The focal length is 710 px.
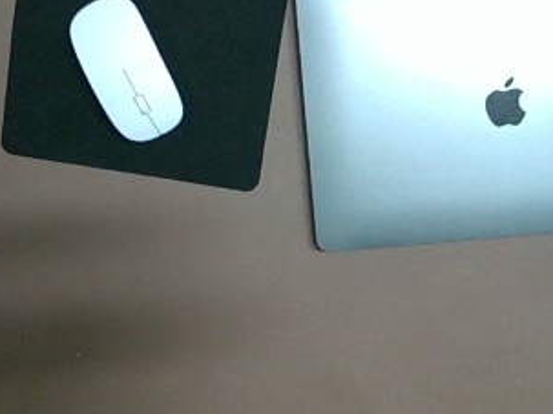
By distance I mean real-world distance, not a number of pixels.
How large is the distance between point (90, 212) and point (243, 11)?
198 millimetres

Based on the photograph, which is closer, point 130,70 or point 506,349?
point 130,70

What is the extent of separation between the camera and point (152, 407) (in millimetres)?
590

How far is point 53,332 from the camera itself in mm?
579

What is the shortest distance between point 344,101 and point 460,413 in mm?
274

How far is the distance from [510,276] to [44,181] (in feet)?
1.24

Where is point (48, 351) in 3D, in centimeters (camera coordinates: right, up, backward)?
(-18.7, -11.8, -58.2)

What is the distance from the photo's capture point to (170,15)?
532mm

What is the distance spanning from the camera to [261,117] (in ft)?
1.79

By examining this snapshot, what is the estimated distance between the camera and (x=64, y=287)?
1.877 feet

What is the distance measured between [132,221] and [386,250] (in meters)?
0.20

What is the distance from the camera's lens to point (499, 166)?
54.7 centimetres

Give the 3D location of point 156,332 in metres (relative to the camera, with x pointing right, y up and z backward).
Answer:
(-0.098, -0.102, -0.579)

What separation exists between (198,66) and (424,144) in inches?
7.24

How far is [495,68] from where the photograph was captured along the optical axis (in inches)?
21.00

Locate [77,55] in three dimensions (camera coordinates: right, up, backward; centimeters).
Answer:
(-14.7, 11.2, -51.8)

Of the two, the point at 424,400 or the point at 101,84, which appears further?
the point at 424,400

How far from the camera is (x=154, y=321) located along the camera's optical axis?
22.72 inches

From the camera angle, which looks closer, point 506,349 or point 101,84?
point 101,84

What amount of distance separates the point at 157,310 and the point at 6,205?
147mm

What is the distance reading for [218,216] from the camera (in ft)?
1.84
